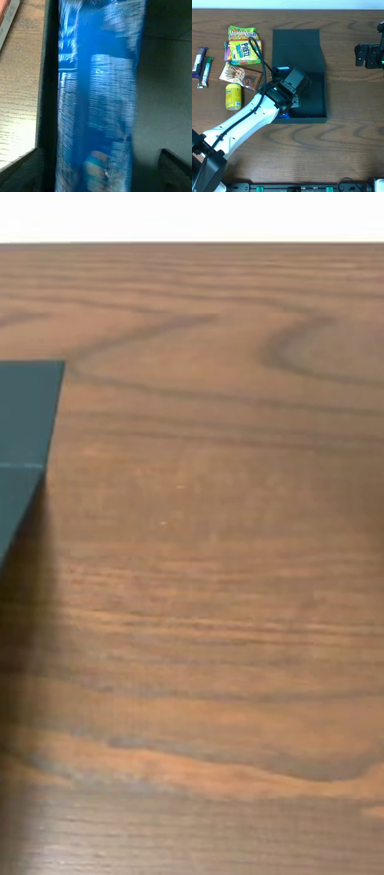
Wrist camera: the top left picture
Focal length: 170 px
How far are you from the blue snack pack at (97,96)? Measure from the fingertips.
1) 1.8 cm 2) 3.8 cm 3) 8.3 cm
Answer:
2)
